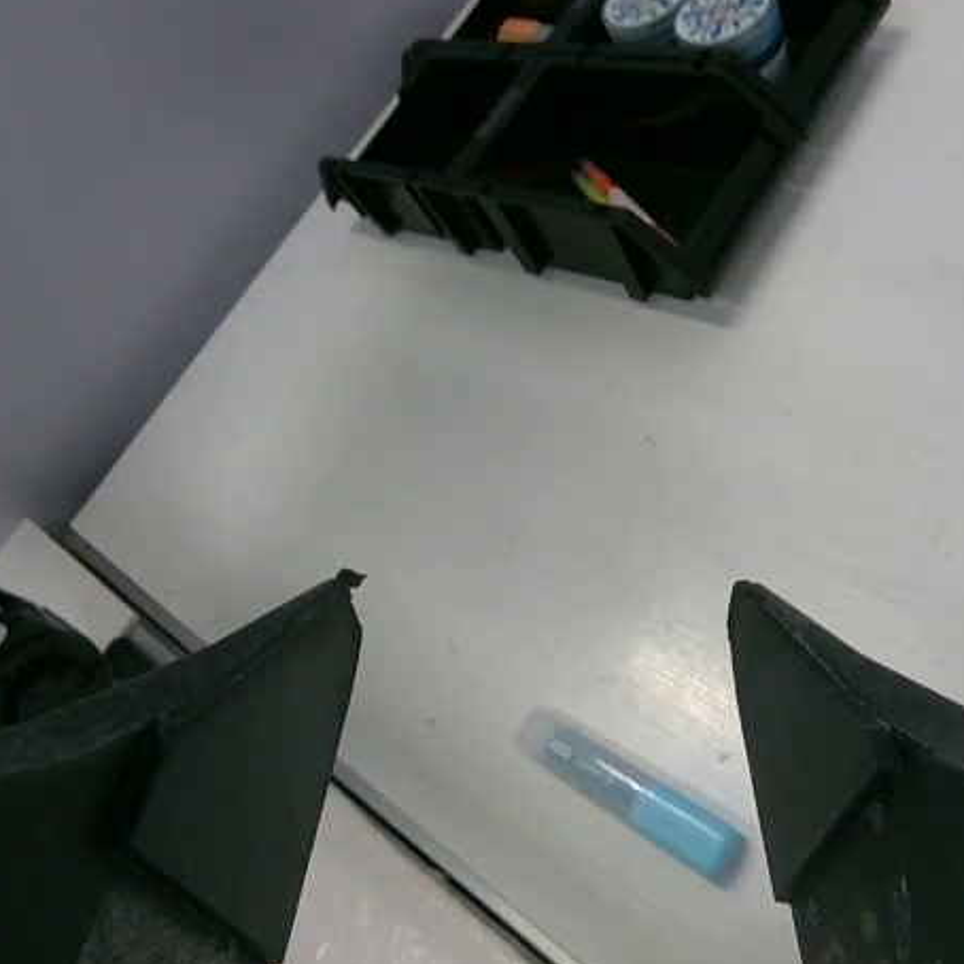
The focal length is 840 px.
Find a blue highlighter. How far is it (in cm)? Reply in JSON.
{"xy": [674, 820], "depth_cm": 35.5}
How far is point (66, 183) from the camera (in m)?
0.624
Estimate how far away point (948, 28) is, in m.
0.521
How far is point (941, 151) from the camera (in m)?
0.478
